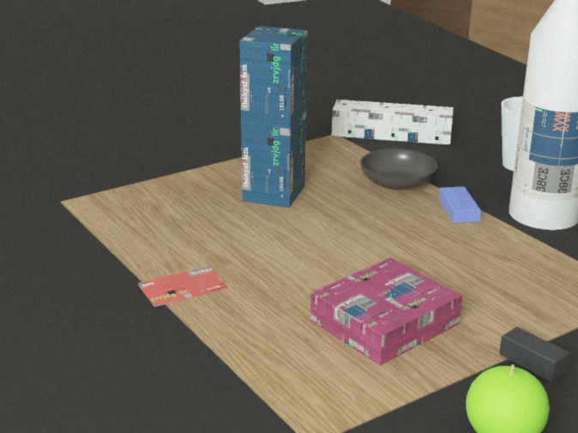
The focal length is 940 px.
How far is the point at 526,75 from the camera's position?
1125 millimetres

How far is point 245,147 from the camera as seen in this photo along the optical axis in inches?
47.00

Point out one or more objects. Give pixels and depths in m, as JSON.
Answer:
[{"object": "block", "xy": [459, 204], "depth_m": 1.185}, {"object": "box", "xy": [385, 309], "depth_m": 0.928}]

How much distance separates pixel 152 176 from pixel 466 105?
57.1cm

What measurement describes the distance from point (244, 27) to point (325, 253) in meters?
1.009

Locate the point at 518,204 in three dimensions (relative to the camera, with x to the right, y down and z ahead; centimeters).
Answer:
(28.8, -1.6, 117.9)

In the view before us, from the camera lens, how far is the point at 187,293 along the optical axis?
3.348 feet

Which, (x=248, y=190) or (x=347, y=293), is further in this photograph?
(x=248, y=190)

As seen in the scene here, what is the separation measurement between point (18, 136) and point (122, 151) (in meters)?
0.178

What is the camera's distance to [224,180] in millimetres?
1288

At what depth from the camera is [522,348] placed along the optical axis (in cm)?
89.6

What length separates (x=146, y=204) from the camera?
4.005 feet

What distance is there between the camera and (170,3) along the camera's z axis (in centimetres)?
217.6

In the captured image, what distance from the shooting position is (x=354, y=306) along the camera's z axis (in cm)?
93.4

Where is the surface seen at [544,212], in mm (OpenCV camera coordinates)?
(315, -5, 1159)

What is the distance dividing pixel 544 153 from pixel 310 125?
1.482 feet

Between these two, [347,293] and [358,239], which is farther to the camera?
[358,239]
